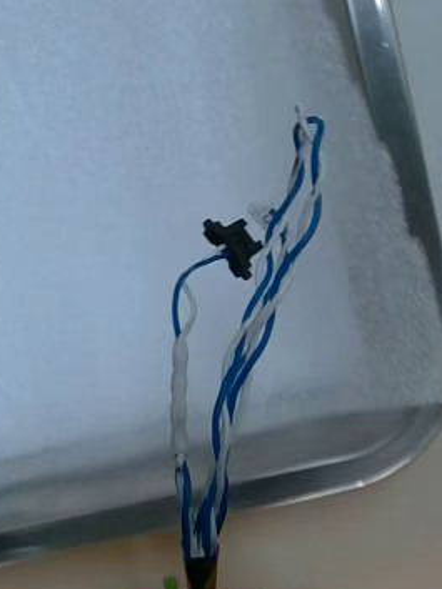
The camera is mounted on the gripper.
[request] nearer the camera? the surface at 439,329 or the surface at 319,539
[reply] surface at 439,329
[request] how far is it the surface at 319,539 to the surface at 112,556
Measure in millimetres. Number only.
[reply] 74
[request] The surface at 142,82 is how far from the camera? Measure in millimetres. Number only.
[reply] 212
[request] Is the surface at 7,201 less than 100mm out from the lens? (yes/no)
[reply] no
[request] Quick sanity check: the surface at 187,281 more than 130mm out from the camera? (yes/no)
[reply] yes
